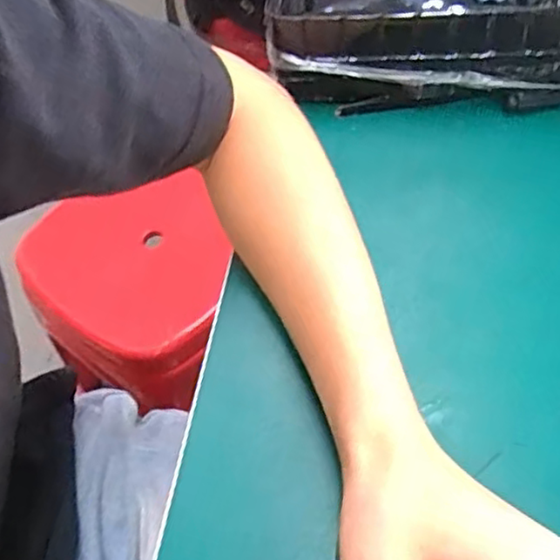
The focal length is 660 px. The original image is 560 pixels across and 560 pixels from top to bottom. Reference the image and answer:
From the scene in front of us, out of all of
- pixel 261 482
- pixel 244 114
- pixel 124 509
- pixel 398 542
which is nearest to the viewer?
pixel 398 542

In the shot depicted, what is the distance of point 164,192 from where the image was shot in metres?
0.800

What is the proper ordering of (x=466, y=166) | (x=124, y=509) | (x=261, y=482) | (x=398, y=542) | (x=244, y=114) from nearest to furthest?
(x=398, y=542)
(x=261, y=482)
(x=244, y=114)
(x=466, y=166)
(x=124, y=509)

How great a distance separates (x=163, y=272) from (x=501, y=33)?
0.512 metres

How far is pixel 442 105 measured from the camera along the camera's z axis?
46.6 centimetres

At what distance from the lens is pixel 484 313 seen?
0.383 metres

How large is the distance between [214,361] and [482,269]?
174mm

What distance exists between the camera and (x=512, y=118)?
458mm

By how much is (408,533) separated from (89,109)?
8.97 inches

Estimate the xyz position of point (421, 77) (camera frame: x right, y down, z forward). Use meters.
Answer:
(0.100, -0.142, 0.449)

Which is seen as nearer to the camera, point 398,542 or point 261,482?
point 398,542

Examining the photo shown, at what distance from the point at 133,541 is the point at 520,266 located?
33.6cm

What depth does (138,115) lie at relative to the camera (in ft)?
1.069

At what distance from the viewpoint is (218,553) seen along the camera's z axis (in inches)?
12.88

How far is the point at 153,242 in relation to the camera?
81.5 centimetres

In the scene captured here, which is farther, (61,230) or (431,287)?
(61,230)

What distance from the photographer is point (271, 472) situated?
342 millimetres

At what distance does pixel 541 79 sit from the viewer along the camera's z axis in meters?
0.441

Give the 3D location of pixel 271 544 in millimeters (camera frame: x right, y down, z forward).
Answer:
(-2, 128, 324)

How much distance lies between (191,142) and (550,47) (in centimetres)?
25.1

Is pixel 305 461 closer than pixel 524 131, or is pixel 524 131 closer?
pixel 305 461

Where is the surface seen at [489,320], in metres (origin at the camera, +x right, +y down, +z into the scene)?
(0.126, 0.024, 0.380)

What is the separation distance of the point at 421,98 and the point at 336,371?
244 mm
